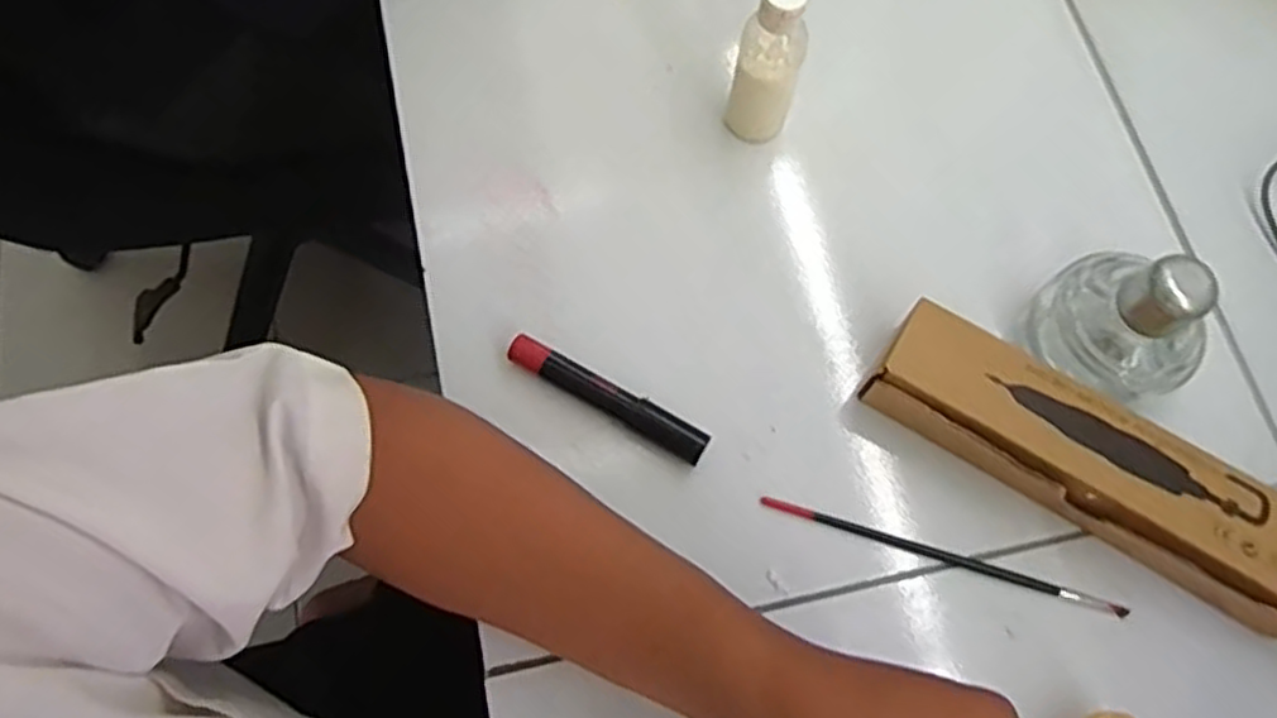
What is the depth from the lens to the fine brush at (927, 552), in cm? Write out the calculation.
Opposite edges: (759, 499), (1129, 613)
True span across the view ≈ 18.4 cm
Apparent span = √((1129 - 759)² + (613 - 499)²) = 387 px
Focal length ≈ 860 px
Depth = focal length · true span / apparent span = 860 · 18.4 / 387 = 40.9 cm
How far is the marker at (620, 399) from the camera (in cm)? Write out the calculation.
Opposite edges: (511, 340), (703, 452)
True span across the view ≈ 11.0 cm
Apparent span = √((703 - 511)² + (452 - 340)²) = 222 px
Depth = focal length · true span / apparent span = 860 · 11.0 / 222 = 42.6 cm
